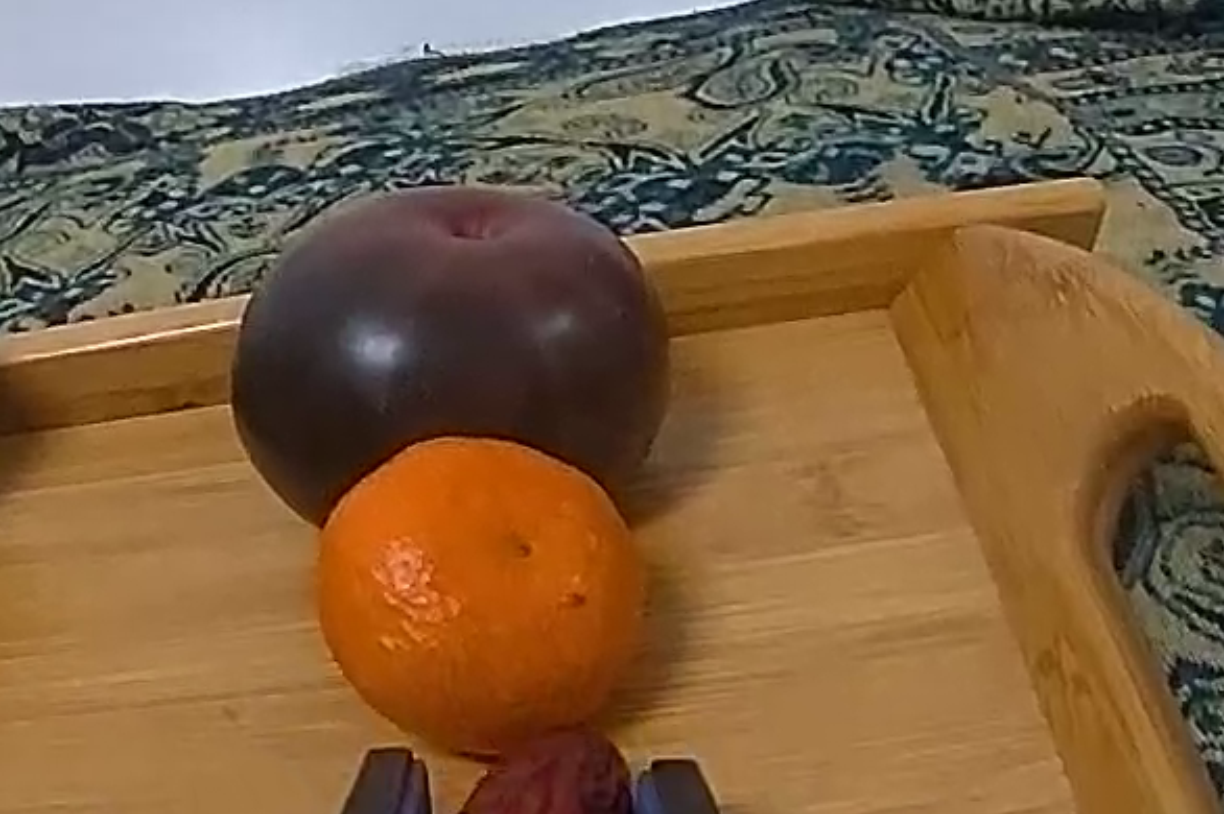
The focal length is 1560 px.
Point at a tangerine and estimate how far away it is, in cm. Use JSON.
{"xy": [475, 564], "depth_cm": 18.4}
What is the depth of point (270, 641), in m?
0.226
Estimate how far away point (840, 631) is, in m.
0.207
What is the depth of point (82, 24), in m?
0.623
